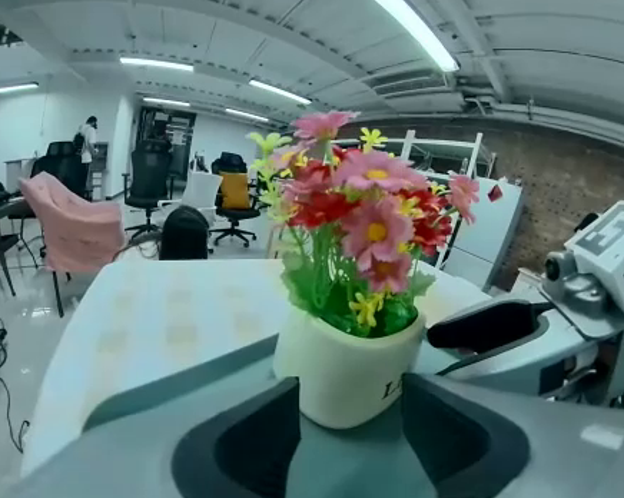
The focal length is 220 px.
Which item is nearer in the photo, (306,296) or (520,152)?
(306,296)

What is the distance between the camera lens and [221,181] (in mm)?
2287

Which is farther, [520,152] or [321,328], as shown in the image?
[520,152]

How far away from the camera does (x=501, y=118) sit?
2.003 metres

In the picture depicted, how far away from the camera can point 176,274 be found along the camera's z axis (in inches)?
12.70

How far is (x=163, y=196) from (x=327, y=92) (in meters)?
3.748

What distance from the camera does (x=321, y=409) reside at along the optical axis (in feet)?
0.407

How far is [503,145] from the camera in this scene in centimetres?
213.5

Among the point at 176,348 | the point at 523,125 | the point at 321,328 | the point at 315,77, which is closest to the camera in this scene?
the point at 321,328

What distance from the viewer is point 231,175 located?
2.855 meters

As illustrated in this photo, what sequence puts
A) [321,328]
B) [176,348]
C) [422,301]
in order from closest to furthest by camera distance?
[321,328]
[176,348]
[422,301]

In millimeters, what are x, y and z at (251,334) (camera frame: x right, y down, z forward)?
(-67, 90, 222)

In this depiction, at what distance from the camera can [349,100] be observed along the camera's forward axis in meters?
4.331

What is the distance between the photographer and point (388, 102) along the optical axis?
3200 mm

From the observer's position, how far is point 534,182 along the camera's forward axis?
5.970 ft

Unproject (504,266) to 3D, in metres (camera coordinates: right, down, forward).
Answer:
(2.463, 0.173, 2.140)

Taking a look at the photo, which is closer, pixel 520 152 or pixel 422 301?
pixel 422 301

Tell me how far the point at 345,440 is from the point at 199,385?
12.0 cm

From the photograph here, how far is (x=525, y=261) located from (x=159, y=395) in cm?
324.5

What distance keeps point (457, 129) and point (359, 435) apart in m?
3.902

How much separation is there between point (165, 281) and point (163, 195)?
9.791 ft

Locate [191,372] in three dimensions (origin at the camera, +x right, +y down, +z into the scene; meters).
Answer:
(-0.099, 0.094, 0.149)

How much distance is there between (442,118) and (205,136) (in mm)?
6010
